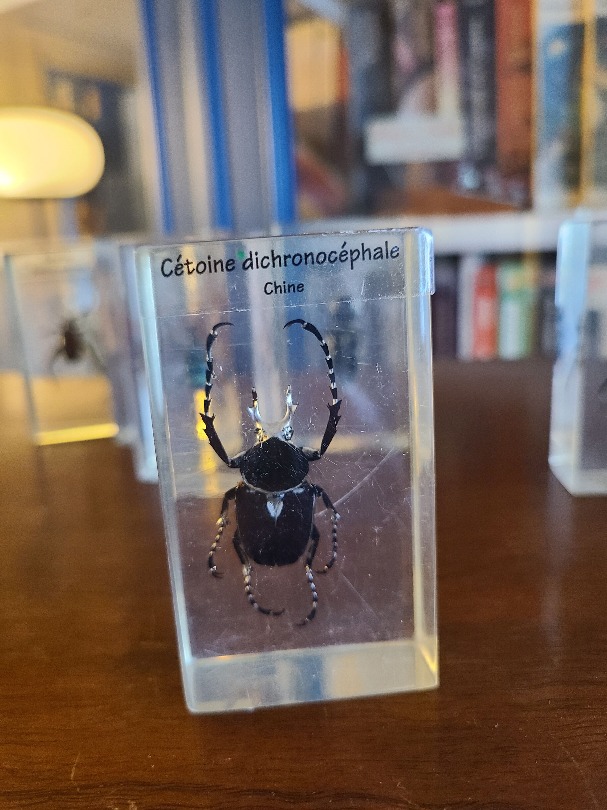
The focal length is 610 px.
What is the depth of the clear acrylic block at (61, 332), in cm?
24.5
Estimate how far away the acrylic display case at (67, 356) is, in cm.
24.5
